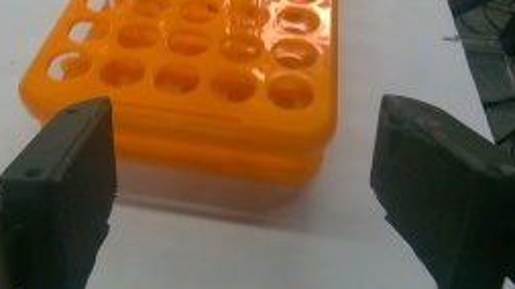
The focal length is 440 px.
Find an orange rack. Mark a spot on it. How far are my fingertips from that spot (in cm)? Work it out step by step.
Where the fingertips would meet: pixel (248, 157), depth ≈ 11.2 cm
Orange rack: pixel (220, 90), depth ≈ 17.8 cm
Forward = object depth - fingertip depth = 17.8 - 11.2 = 6.6 cm
Right of the fingertips ≈ -0.6 cm
Down from the fingertips ≈ -2.3 cm
Straight-line distance = √(forward² + right² + down²) = √(6.6² + (-0.6)² + (-2.3)²) = 7.0 cm
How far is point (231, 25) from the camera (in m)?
0.196
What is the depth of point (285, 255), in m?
0.179
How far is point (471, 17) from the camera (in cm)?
142.6
